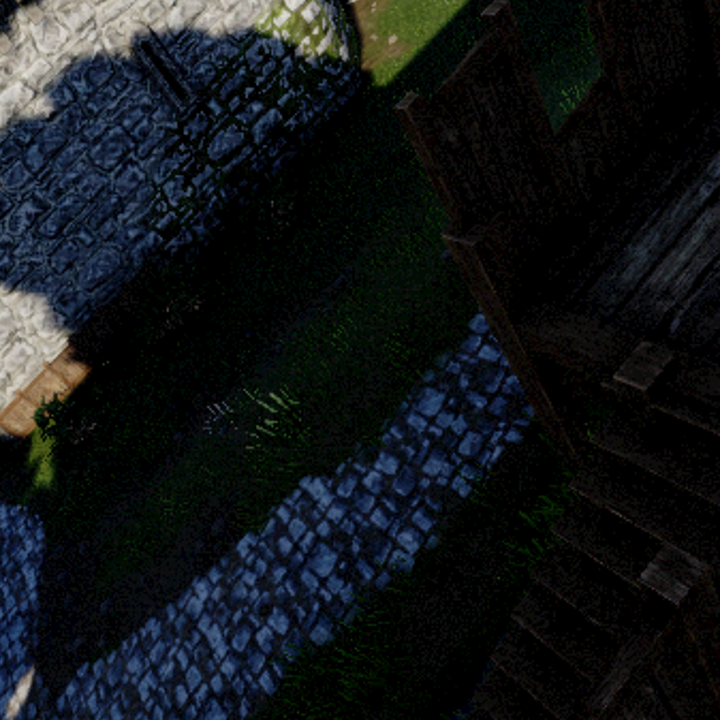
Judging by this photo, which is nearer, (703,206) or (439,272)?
(703,206)

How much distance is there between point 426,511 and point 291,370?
485cm

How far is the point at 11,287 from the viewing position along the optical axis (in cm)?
1620

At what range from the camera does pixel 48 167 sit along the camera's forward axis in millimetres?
15744

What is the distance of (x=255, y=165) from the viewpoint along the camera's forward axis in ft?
64.0

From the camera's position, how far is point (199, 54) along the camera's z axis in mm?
17241

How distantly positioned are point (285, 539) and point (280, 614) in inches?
44.3

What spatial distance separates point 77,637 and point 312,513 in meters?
5.71

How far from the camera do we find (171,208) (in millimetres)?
18273

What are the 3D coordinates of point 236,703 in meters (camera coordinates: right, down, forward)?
(-1.85, 4.98, 9.89)

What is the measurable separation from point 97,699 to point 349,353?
7461 millimetres

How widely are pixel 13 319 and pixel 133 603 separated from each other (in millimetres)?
8446

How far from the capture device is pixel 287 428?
12133mm

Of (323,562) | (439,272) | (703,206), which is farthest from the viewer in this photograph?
(439,272)

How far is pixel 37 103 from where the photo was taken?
49.5 ft

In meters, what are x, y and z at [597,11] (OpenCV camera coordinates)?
(1.76, -2.67, 5.48)

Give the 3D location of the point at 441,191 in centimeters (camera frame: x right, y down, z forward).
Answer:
(56, -125, 515)

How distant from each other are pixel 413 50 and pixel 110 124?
364 inches

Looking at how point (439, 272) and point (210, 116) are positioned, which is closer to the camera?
point (439, 272)

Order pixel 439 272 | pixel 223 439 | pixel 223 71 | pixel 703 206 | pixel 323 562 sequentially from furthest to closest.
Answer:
pixel 223 71 > pixel 223 439 > pixel 439 272 > pixel 323 562 > pixel 703 206

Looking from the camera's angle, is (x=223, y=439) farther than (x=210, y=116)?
No

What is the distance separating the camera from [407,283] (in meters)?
12.6

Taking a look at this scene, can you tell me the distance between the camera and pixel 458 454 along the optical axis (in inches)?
382
